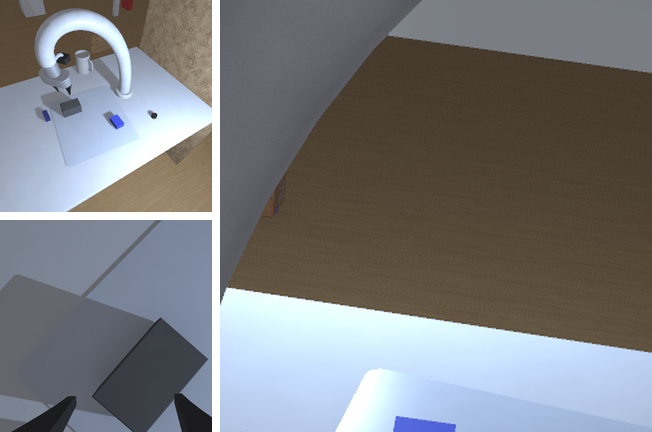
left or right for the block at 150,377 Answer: right
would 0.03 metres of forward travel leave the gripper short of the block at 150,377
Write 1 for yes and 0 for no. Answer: 1
